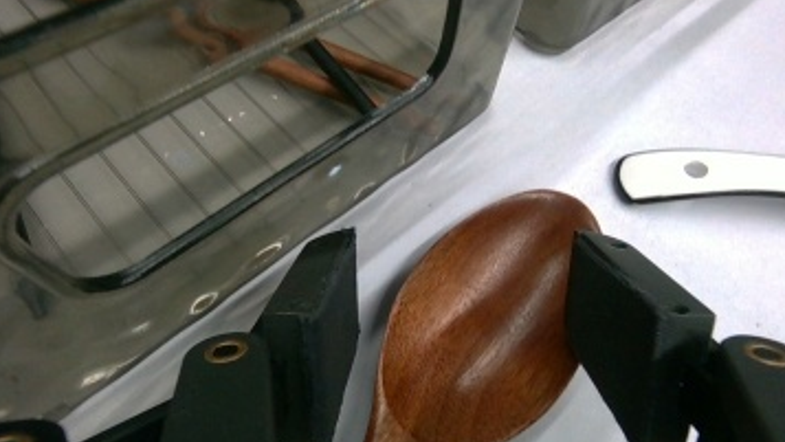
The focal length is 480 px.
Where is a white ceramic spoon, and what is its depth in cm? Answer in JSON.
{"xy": [667, 174], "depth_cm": 13.5}
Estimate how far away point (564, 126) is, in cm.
15.2
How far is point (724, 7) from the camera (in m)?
0.189
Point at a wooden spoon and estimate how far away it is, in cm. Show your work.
Location: (478, 363)
Opposite edges: (388, 329), (571, 378)
Size in the image = √((571 − 388)² + (378 − 329)²) = 189 px
Actual size ≈ 3.7 cm
Depth = focal length × actual size ÷ size in the image = 480 × 3.7 ÷ 189 = 9.4 cm
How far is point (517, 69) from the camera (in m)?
0.161
